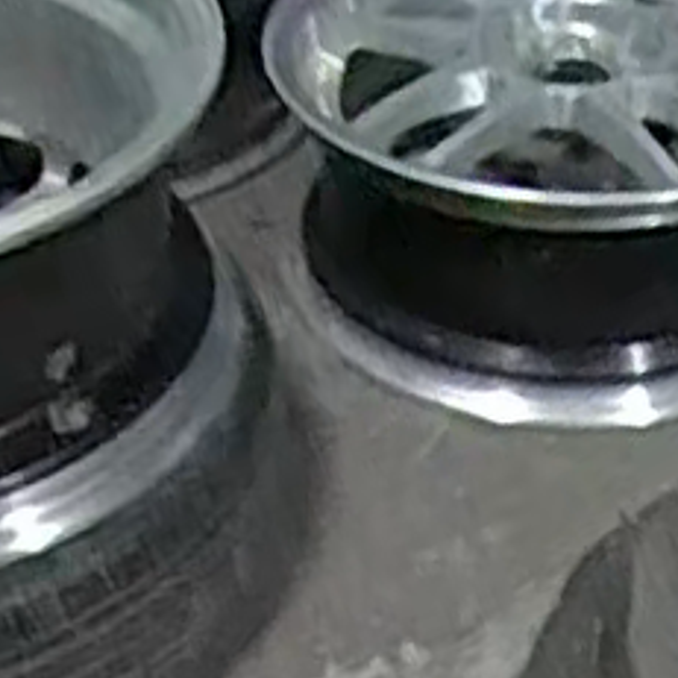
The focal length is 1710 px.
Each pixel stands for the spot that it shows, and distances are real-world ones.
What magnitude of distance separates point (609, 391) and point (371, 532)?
0.219 meters

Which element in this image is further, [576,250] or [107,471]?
[576,250]

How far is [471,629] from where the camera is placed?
1.081 meters

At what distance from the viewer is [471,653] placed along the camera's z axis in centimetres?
106.8

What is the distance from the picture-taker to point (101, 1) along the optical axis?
3.702 ft

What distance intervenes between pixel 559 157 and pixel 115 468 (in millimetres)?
566

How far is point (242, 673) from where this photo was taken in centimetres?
105.7

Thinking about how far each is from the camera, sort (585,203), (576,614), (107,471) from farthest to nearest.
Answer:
(585,203), (576,614), (107,471)

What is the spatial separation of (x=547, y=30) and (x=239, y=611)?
568 millimetres

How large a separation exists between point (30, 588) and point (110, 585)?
0.043 meters

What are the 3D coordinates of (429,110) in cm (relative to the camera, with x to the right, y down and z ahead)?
(6.8, -16.8, 128.5)

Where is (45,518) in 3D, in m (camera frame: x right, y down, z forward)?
(-0.162, 0.100, 0.966)

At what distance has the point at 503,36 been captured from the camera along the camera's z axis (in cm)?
141.1

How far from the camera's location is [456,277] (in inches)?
48.83

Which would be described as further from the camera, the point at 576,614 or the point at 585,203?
the point at 585,203

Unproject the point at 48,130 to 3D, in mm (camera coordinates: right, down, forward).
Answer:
(-198, -141, 1223)

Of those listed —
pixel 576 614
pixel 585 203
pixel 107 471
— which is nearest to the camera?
pixel 107 471

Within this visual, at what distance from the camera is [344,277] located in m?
1.247

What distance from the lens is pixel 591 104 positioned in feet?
4.171

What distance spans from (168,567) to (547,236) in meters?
0.395

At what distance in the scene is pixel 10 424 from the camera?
3.152 feet

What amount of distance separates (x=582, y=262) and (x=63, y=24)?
39.4cm
